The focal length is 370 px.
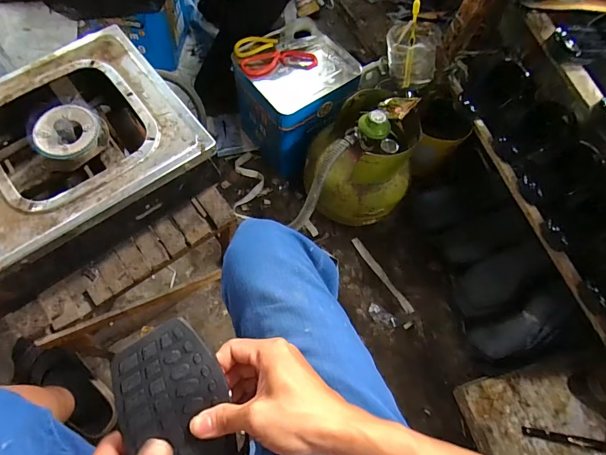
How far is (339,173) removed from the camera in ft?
2.674

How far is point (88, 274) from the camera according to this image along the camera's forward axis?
50.8 cm

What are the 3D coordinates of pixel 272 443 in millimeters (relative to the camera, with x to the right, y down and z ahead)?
(-23, 162, 274)

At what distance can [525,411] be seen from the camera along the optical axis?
0.796m

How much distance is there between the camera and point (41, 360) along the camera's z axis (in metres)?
0.686

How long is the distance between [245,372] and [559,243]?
59.7cm

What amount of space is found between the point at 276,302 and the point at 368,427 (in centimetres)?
14.2

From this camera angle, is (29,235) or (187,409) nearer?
(187,409)

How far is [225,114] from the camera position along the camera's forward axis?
3.666 ft

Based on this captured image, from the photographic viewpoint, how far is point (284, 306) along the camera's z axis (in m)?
0.374

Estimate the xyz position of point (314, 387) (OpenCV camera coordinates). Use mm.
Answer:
(9, 131, 299)

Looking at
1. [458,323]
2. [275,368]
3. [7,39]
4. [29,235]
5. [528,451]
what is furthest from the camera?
[7,39]

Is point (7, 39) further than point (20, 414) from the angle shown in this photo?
Yes

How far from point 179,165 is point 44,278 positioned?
0.232 meters

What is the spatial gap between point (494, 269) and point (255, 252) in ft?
2.233

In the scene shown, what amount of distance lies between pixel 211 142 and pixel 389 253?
0.643m

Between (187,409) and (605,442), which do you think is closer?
(187,409)

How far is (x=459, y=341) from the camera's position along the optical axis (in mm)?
888

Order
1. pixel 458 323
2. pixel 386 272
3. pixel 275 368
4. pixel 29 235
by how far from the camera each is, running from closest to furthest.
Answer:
pixel 275 368
pixel 29 235
pixel 458 323
pixel 386 272

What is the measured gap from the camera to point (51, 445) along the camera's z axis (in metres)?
0.348

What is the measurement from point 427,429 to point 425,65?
75.5 cm

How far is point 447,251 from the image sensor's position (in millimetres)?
926

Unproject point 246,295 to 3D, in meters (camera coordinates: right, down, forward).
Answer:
(-0.061, 0.074, 0.390)
